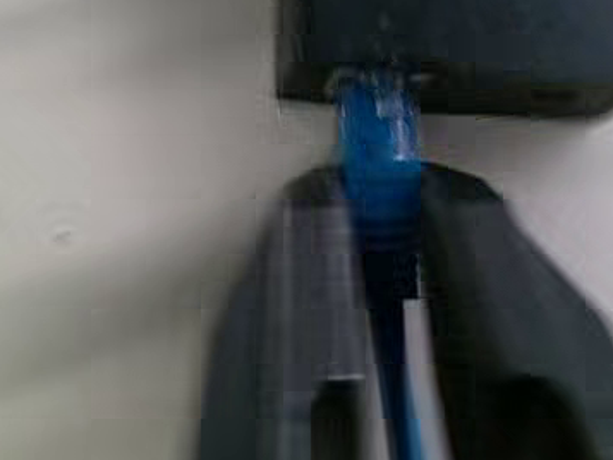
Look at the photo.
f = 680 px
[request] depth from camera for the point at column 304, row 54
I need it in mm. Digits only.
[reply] 91
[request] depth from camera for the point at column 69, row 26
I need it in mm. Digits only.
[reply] 107
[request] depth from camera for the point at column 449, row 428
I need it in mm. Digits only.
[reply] 71
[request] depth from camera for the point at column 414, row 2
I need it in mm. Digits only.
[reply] 90
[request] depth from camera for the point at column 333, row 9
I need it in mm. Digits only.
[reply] 89
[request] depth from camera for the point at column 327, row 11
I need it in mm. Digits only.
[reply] 89
